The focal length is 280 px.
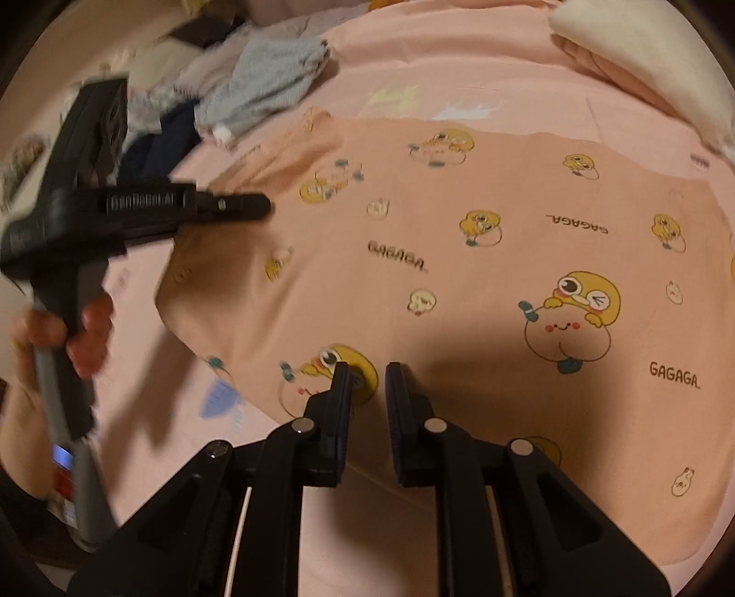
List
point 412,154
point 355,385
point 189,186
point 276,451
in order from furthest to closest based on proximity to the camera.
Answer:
point 412,154
point 189,186
point 355,385
point 276,451

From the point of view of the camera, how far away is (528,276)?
0.398ft

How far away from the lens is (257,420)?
0.454ft

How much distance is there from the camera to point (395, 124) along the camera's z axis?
8.39 inches

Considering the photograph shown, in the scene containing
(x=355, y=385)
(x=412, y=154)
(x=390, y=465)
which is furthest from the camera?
(x=412, y=154)

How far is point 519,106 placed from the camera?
0.625 ft

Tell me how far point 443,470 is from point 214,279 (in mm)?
169

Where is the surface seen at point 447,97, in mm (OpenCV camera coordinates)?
(82, -213, 231)

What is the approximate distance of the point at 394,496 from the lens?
10.1 centimetres

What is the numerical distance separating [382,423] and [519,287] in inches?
3.52

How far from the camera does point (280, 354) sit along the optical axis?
144 millimetres

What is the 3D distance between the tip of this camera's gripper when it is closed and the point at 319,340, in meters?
0.03

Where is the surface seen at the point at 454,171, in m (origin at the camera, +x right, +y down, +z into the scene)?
(0.058, -0.087, 0.169)

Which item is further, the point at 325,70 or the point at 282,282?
the point at 325,70

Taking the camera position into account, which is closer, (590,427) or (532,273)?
(590,427)

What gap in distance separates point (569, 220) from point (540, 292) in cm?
5.4

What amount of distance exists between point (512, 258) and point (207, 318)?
180 millimetres

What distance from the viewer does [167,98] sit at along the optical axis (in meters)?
0.54

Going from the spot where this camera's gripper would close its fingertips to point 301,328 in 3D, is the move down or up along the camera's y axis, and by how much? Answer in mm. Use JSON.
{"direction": "up", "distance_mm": 21}

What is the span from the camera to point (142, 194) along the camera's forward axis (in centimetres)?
12.6

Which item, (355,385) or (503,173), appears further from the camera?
(503,173)

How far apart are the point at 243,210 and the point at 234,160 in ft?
0.79

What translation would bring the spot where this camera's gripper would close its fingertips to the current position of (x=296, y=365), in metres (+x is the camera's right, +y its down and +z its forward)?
(-0.038, -0.003, 0.010)

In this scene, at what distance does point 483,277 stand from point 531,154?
4.40 inches

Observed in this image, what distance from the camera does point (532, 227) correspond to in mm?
132

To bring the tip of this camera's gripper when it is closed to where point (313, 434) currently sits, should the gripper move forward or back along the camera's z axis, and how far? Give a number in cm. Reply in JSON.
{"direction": "back", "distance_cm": 5.4}

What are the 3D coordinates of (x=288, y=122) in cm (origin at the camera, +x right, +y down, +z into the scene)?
(-11.7, -25.8, 33.7)
